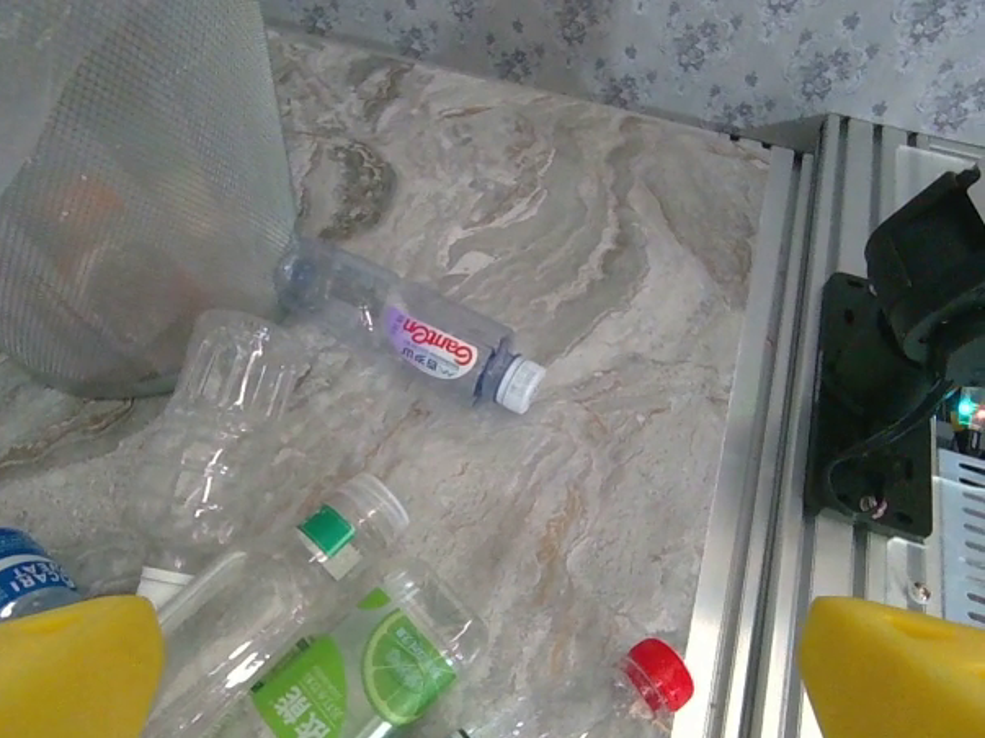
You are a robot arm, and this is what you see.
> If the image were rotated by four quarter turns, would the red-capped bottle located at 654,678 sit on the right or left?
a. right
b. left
a
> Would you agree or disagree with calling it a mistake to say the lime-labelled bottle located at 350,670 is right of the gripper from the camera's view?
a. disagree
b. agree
b
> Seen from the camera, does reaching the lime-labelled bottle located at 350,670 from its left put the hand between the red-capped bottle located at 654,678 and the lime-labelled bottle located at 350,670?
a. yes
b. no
b
